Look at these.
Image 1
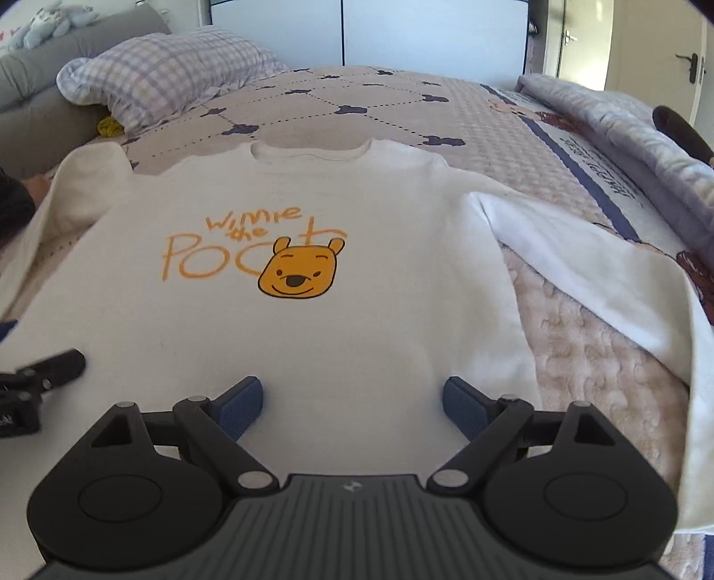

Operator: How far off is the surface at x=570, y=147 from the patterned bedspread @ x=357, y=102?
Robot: 416 mm
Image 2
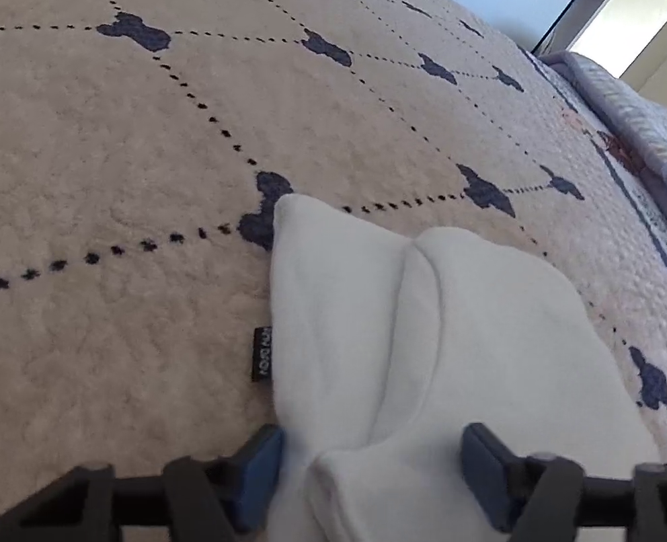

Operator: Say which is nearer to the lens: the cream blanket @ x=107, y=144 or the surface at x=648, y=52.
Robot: The cream blanket @ x=107, y=144
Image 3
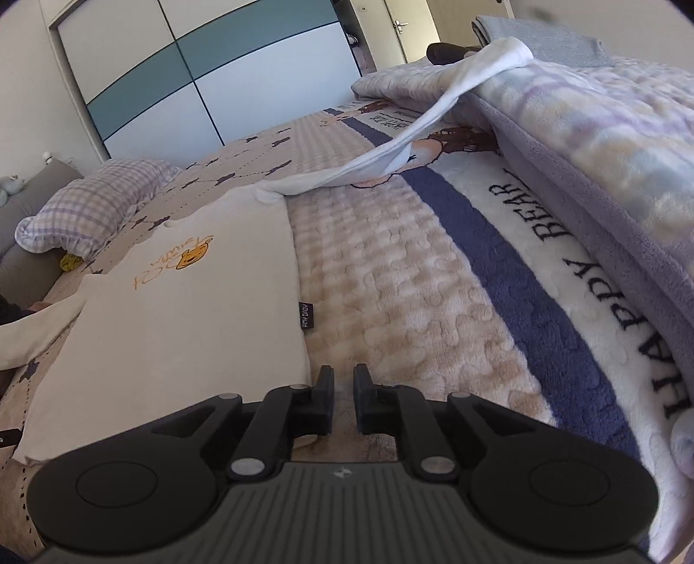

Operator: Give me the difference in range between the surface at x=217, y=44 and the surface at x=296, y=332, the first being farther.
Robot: 1089 mm
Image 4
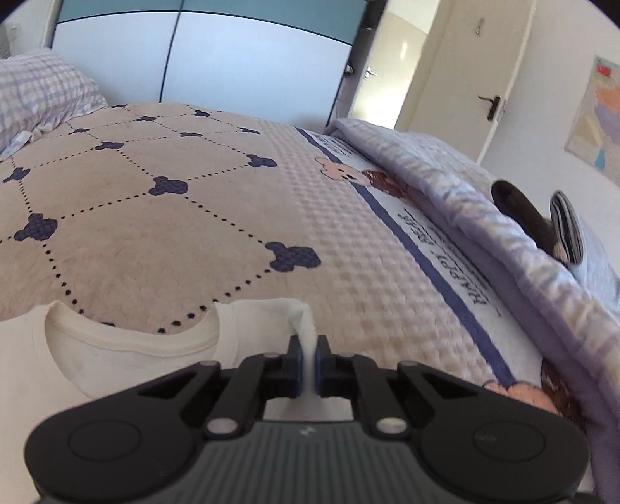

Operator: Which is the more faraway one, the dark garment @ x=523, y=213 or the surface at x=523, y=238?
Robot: The dark garment @ x=523, y=213
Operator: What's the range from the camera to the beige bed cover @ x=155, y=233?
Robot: 285 mm
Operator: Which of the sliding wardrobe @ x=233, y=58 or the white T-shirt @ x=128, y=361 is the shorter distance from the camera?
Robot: The white T-shirt
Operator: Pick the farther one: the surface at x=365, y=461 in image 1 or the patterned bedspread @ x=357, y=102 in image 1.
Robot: The patterned bedspread @ x=357, y=102 in image 1
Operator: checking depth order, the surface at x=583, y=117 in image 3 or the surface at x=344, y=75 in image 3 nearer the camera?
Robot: The surface at x=583, y=117 in image 3
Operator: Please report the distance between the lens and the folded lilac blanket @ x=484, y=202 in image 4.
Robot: 445 mm
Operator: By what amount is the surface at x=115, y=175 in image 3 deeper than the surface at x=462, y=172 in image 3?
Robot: 656 mm
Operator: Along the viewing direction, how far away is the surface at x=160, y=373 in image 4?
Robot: 159 mm
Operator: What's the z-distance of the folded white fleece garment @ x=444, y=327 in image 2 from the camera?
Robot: 175 mm
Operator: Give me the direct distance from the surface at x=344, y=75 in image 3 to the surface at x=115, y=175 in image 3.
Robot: 1302 mm
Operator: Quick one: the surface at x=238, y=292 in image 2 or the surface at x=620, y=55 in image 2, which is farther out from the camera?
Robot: The surface at x=620, y=55 in image 2
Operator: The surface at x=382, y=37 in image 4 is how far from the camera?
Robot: 2482 mm
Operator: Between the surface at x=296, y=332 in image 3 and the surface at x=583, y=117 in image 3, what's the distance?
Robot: 232 mm
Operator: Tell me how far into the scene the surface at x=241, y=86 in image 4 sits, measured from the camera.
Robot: 1172 mm
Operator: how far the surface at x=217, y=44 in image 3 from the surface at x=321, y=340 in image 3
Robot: 1908 mm
